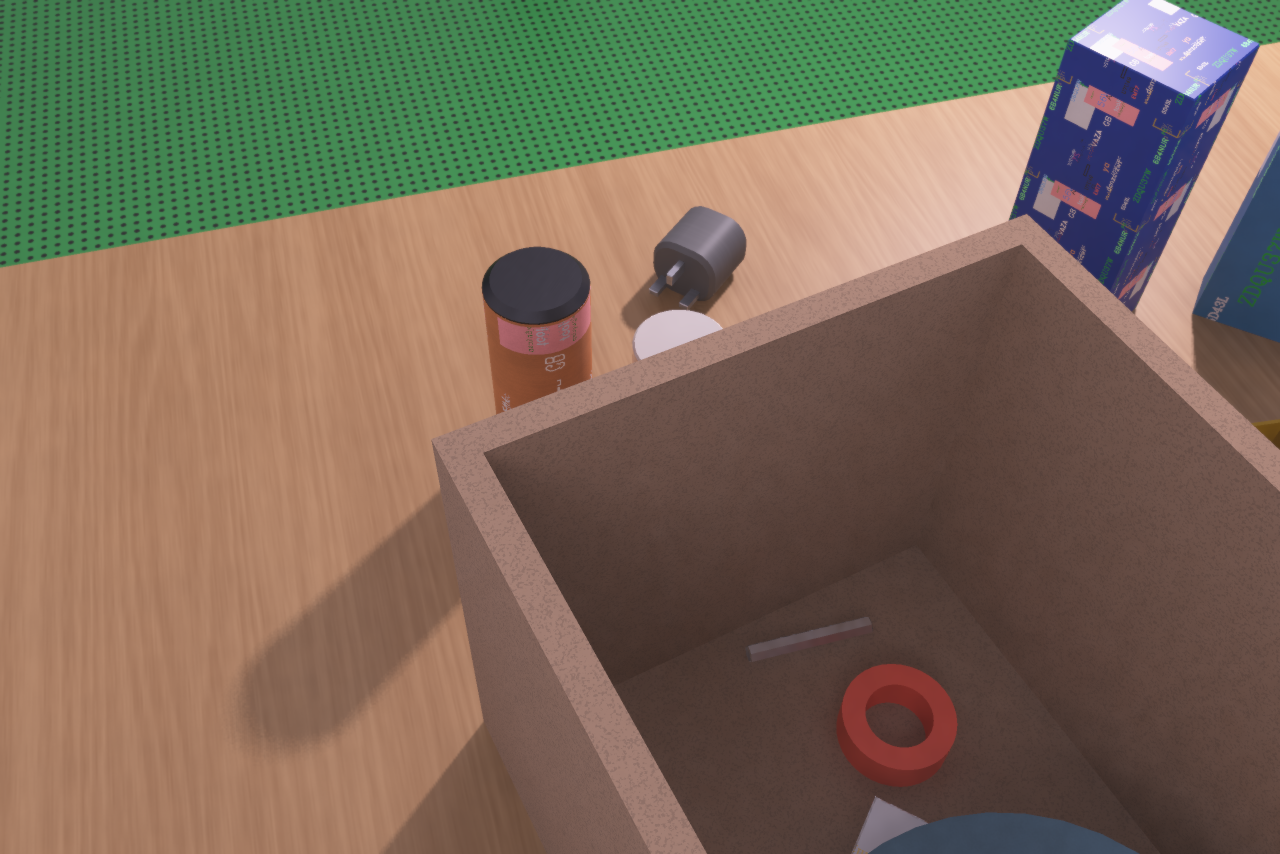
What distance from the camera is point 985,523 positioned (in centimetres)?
58.6

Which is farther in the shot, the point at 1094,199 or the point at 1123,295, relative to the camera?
the point at 1123,295

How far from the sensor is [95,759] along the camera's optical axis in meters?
0.575

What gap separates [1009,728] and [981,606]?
0.203 feet

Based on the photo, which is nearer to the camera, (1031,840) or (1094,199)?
(1031,840)

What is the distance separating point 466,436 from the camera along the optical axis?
1.379 ft

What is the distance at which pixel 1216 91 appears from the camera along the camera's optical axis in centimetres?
61.6

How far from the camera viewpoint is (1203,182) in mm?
855

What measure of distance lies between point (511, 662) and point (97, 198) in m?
1.545

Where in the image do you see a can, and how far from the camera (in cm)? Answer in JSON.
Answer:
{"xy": [537, 324], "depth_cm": 58.0}

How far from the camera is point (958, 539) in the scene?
2.014ft

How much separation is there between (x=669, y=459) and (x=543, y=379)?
0.152 m

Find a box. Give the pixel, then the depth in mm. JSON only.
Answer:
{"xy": [1130, 136], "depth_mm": 632}

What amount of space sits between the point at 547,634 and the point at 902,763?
25.4 cm

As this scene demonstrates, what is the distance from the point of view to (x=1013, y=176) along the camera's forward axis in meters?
0.856

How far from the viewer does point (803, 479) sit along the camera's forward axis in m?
0.541

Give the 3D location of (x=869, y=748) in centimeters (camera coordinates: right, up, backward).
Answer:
(10.6, -14.8, -56.2)

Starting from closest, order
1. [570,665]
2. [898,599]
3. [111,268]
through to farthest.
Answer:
1. [570,665]
2. [898,599]
3. [111,268]

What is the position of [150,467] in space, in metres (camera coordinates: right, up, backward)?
(-0.274, -0.023, -0.683)
